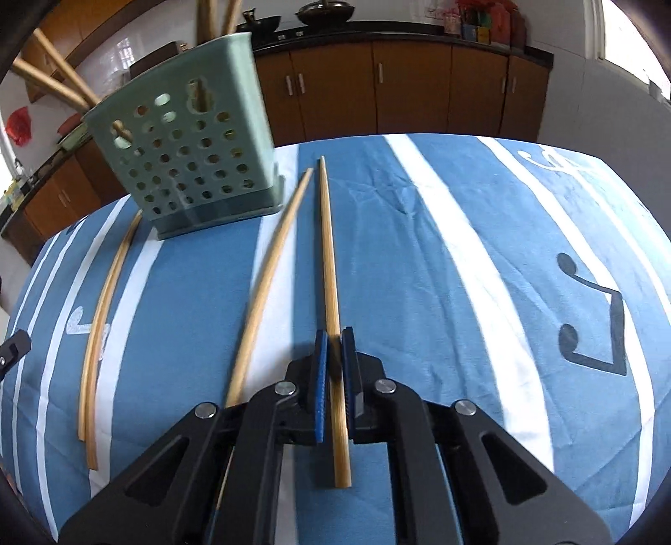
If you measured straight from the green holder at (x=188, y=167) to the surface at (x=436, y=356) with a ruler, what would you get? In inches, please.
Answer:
8.1 in
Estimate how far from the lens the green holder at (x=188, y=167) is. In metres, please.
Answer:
0.160 m
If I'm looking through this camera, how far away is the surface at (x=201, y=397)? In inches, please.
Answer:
4.6 in
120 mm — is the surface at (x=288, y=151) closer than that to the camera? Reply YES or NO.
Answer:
NO
